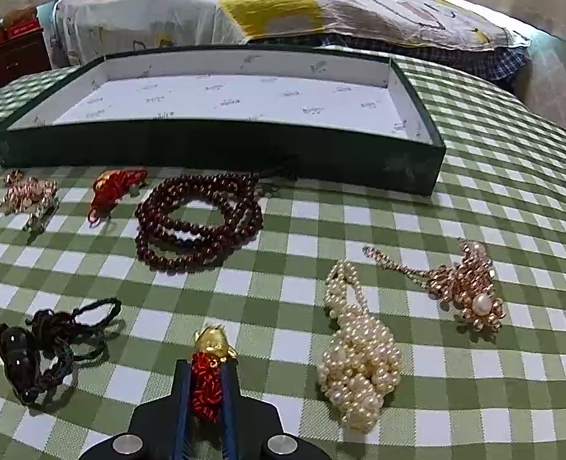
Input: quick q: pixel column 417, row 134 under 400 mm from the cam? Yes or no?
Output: Yes.
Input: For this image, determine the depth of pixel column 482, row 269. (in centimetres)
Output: Somewhere near 16 cm.
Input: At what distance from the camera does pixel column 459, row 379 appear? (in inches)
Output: 5 in from the camera.
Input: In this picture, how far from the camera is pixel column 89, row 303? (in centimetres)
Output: Estimated at 15 cm.
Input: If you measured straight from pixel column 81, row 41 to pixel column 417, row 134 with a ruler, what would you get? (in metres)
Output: Estimated: 1.70 m.
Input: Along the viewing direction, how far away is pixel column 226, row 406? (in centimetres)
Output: It's roughly 9 cm from the lens.
